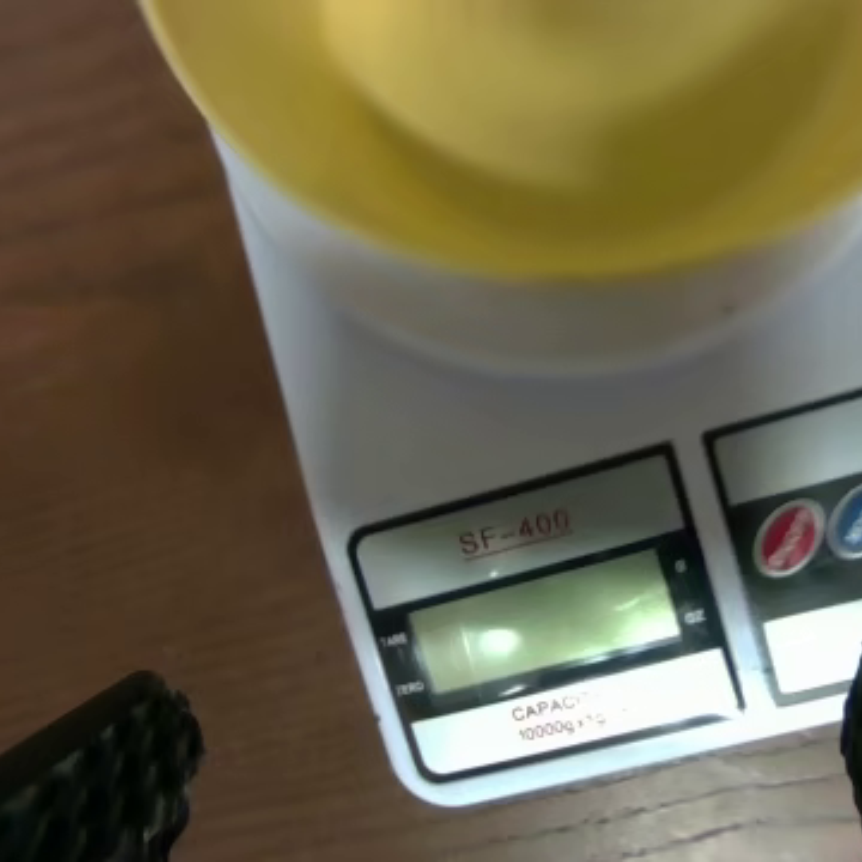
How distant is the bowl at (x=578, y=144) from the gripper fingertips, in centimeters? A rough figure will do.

Approximately 9 centimeters.

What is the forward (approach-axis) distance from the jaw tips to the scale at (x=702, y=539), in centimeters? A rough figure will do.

Around 5 centimeters forward.

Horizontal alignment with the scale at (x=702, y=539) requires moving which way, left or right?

Confirmed: right.

